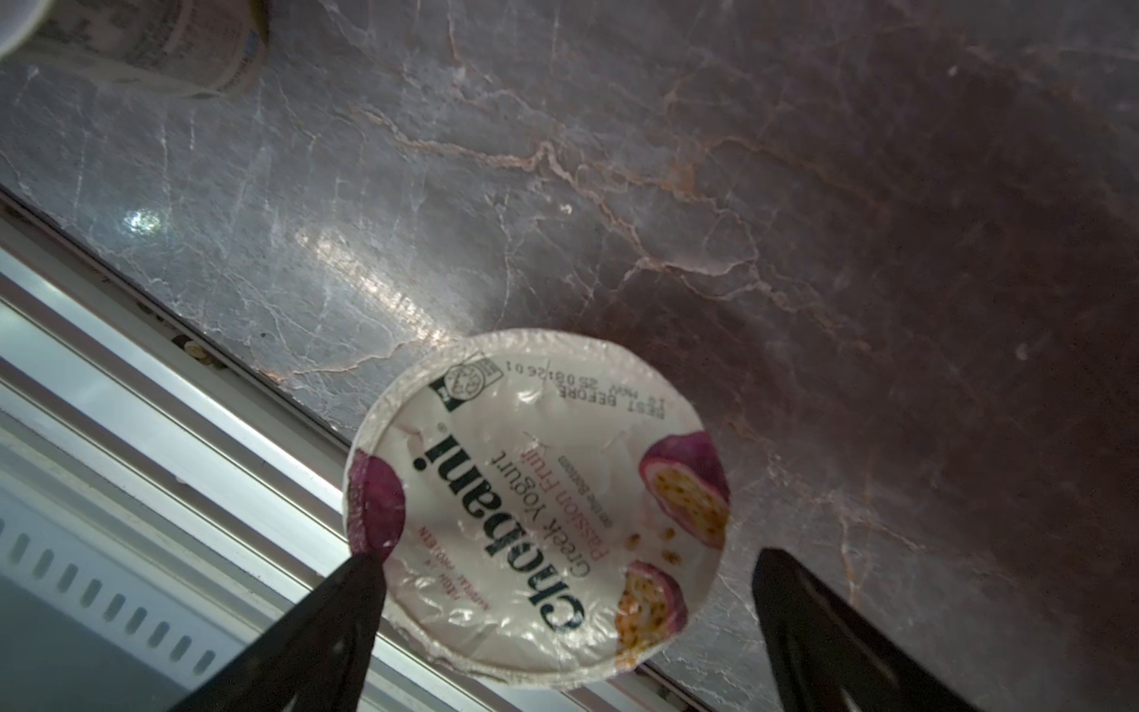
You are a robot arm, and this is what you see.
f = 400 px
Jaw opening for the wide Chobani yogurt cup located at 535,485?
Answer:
8.6 centimetres
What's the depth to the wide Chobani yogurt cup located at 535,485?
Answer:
10.0 centimetres
